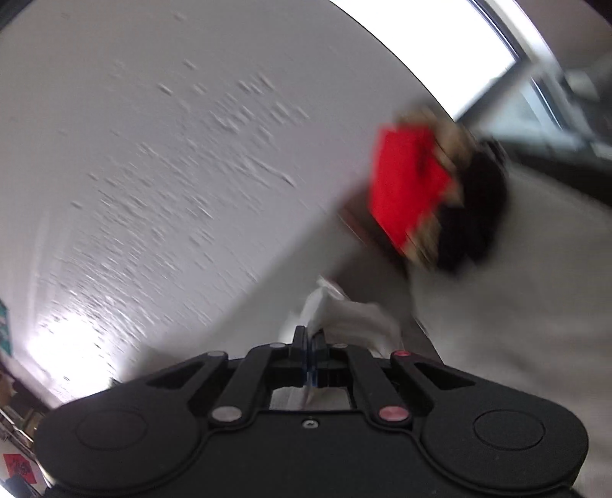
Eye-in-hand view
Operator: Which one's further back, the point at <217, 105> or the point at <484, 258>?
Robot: point at <217, 105>
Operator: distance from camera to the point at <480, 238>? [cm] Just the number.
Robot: 31.9
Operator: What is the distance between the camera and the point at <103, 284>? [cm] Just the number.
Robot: 66.9
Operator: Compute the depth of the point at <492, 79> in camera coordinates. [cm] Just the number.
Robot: 56.7
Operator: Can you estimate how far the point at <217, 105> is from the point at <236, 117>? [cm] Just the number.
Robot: 5.4
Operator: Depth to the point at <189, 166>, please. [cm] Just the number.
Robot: 58.2
